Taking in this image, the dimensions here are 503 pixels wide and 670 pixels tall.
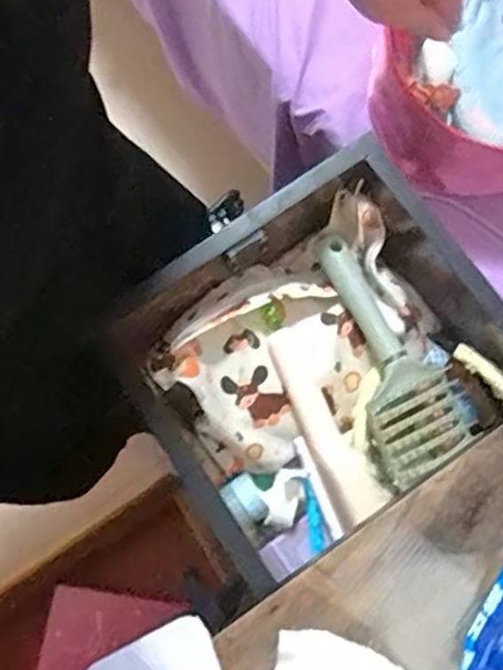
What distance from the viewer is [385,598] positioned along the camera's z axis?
41.2 cm

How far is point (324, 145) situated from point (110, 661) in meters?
0.526

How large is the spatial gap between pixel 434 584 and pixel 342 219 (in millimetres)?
267

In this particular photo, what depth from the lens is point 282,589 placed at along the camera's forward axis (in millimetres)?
418

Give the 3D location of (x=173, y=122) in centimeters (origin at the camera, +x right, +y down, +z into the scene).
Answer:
(-15.3, -41.8, 129.1)

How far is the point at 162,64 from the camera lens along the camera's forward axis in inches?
49.05

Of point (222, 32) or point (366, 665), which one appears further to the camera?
point (222, 32)

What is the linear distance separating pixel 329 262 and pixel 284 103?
0.282m

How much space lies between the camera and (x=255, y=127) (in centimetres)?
88.2

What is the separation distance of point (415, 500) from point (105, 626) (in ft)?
2.507

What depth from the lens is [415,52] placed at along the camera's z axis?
63.0cm

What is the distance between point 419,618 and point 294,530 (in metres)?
0.141

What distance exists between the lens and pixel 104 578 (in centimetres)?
107.1

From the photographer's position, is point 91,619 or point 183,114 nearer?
point 91,619

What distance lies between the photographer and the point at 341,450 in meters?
0.500

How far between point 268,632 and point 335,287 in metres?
0.251

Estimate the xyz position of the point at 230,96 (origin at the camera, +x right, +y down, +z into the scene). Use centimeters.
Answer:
(-2.9, -33.0, 90.5)

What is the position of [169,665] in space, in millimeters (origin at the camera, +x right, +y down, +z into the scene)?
(-47, 190, 407)

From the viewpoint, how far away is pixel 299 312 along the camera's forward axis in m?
0.552

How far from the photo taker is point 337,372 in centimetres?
53.8

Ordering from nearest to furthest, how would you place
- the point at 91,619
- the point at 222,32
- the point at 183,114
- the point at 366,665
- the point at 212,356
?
1. the point at 366,665
2. the point at 212,356
3. the point at 222,32
4. the point at 91,619
5. the point at 183,114

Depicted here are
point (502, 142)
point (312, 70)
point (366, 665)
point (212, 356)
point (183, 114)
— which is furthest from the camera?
point (183, 114)
